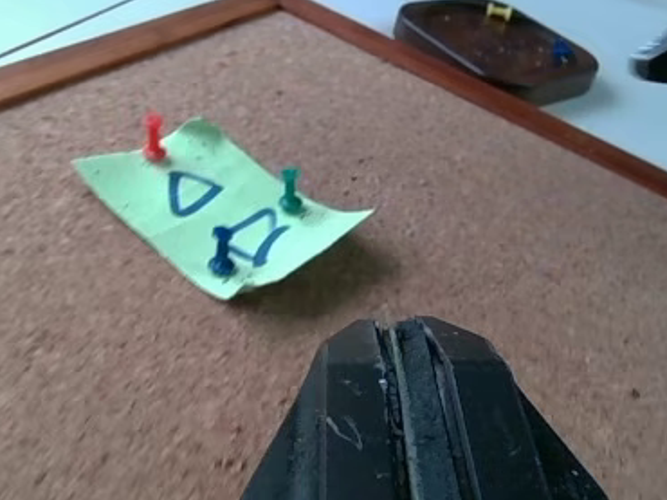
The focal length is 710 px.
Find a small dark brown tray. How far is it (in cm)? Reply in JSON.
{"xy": [476, 69], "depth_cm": 32.0}
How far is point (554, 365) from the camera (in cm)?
19.3
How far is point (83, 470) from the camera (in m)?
0.14
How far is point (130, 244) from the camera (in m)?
0.19
